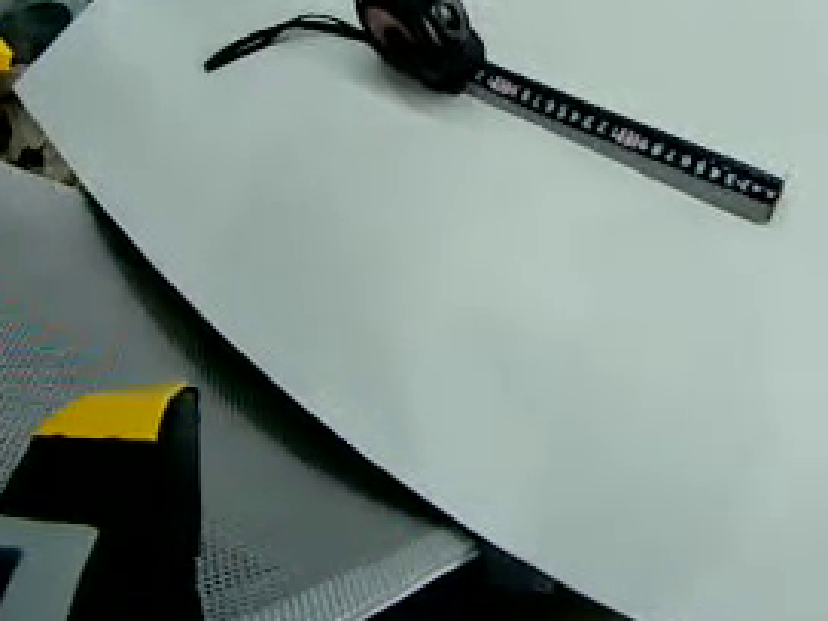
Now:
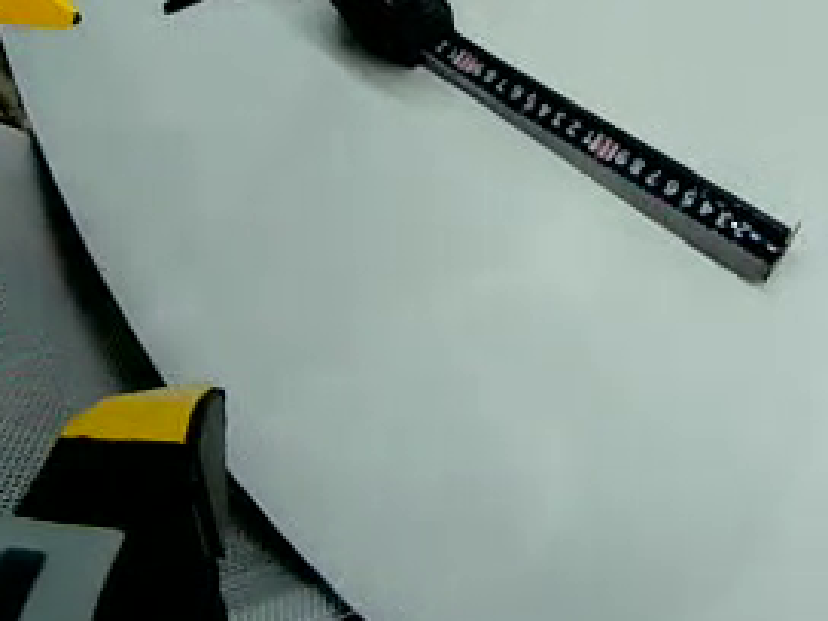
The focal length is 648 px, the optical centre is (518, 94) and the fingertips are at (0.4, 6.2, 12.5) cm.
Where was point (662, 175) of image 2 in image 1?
[677, 153]
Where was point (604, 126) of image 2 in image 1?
[626, 122]
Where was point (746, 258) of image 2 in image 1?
[751, 205]
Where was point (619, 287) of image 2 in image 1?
[655, 241]
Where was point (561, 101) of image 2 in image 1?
[589, 107]
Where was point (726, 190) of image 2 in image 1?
[728, 157]
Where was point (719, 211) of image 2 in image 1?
[726, 173]
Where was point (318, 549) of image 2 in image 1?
[429, 492]
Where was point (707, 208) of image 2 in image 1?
[716, 172]
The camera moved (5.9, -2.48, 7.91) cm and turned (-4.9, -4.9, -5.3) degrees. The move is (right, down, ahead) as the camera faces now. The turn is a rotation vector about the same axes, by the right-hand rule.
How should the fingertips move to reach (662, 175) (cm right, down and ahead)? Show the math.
Match in image 1: (677, 153)
Lens distortion: small
Corrected for the turn = (677, 153) rotated by (4.9, 4.9, 5.3) degrees = (732, 116)
Parallax in x = 732 − 662 = 70 px
Pixels from centre = 732 − 518 = 214 px
Depth = (focal length × move right − pixels from centre × move ahead) ÷ parallax = (648 × 5.9 − 214 × 7.91) ÷ 70 = (3823.2 − 1692.74) ÷ 70 = 2130.46 ÷ 70 = 30.4 cm
Right of the camera ≈ 6.9 cm
Down from the camera ≈ 3.9 cm
From the fingertips = (right, down, depth) − fingertips = (6.9, 3.9, 30.4) − (0.4, 6.2, 12.5) = (6.5, -2.3, 17.9) cm
Would the fingertips close on that exact spot? no
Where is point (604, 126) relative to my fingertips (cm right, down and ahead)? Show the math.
Match in image 1: (626, 122)
Lens distortion: small
Corrected for the turn = (626, 122) rotated by (4.9, 4.9, 5.3) degrees = (683, 79)
Parallax in x = 683 − 604 = 79 px
Pixels from centre = 683 − 518 = 165 px
Depth = (focal length × move right − pixels from centre × move ahead) ÷ parallax = (648 × 5.9 − 165 × 7.91) ÷ 79 = (3823.2 − 1305.15) ÷ 79 = 2518.05 ÷ 79 = 31.9 cm
Right of the camera = (x − centre x) × depth ÷ focal length = (604 − 518) × 31.9 ÷ 648 = 4.2 cm
Down from the camera = (y − centre y) × depth ÷ focal length = (126 − 94) × 31.9 ÷ 648 = 1.6 cm
From the fingertips = (right, down, depth) − fingertips = (4.2, 1.6, 31.9) − (0.4, 6.2, 12.5) = (3.8, -4.6, 19.4) cm
Would the fingertips close on that exact spot? no
